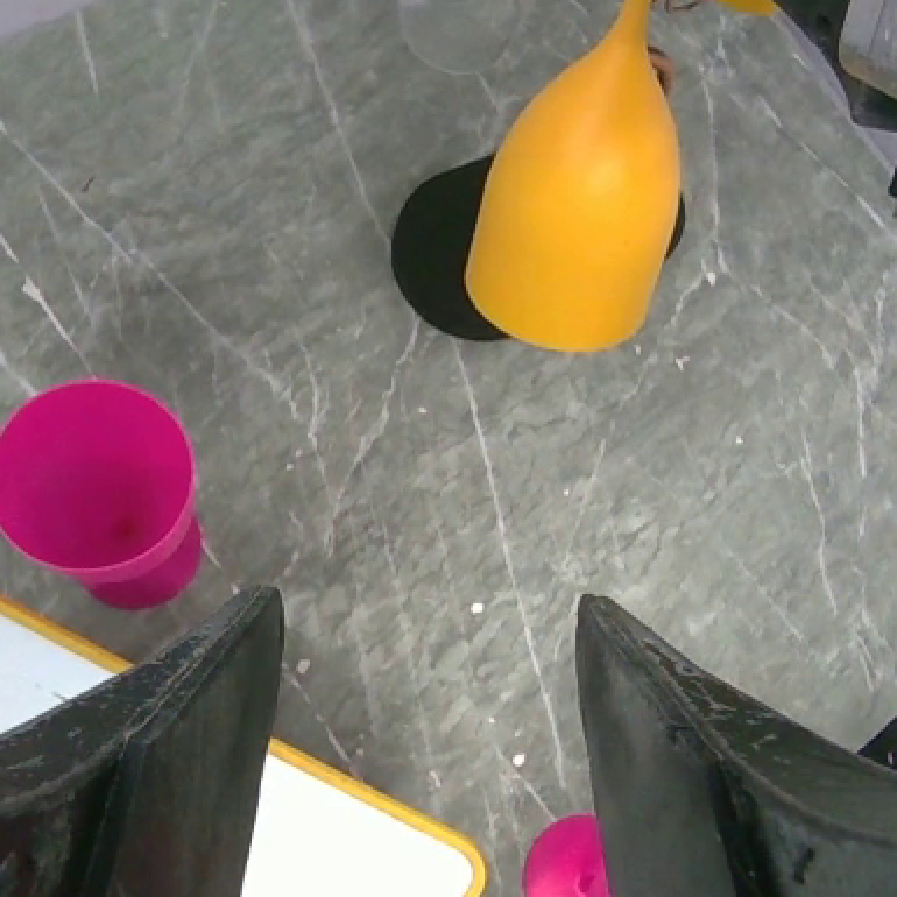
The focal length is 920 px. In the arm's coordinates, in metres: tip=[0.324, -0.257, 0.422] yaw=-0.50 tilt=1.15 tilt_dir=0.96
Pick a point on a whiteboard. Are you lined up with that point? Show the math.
Whiteboard: pixel (357, 888)
Spot straight below the gripper: (293, 704)
Offset right in the picture ≈ 0.025 m
Offset up in the picture ≈ -0.085 m
Picture right, in the arm's axes = (cos(yaw), sin(yaw)) = (cos(-0.50), sin(-0.50)) = (0.878, -0.479)
Picture up, in the arm's axes = (-sin(yaw), cos(yaw)) = (0.479, 0.878)
Move = offset right × picture right + offset up × picture up = 0.025 × (0.878, -0.479) + (-0.085) × (0.479, 0.878) = (-0.019, -0.087) m
New position = tip + move = (0.324, -0.257) + (-0.019, -0.087) = (0.305, -0.344) m
Length of the move = √((-0.019)² + (-0.087)²) = 0.089 m
Lined up (within 0.02 m)? 0.089 ≥ 0.02, so no
